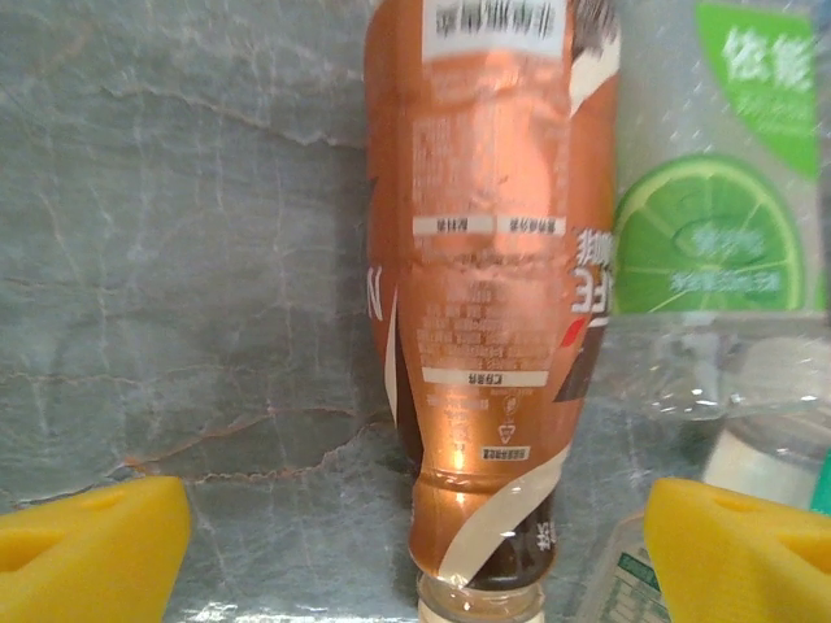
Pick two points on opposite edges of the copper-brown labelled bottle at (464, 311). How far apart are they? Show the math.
Real size ≈ 5.3 cm
Edge pixels: (369, 311), (609, 311)
Apparent size = 609 − 369 = 240 px
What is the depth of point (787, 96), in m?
0.119
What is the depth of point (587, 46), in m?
0.100
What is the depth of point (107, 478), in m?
0.128
